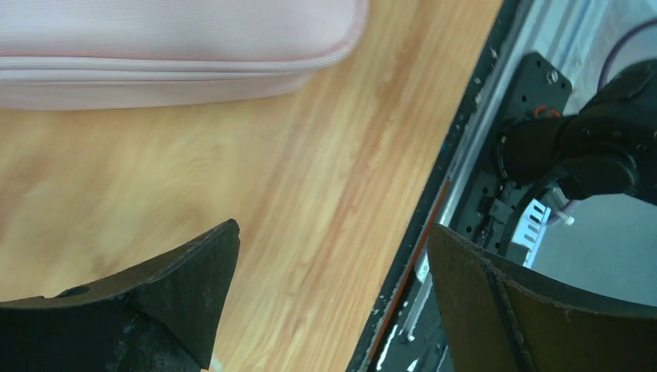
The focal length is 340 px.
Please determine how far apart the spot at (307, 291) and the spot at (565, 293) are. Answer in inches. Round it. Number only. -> 9
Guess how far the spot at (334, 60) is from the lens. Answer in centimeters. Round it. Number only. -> 17
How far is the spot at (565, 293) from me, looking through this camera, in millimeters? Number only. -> 75
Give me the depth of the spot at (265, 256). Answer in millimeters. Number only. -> 257
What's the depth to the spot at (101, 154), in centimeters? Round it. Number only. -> 22
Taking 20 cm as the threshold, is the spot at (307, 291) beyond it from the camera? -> Yes.
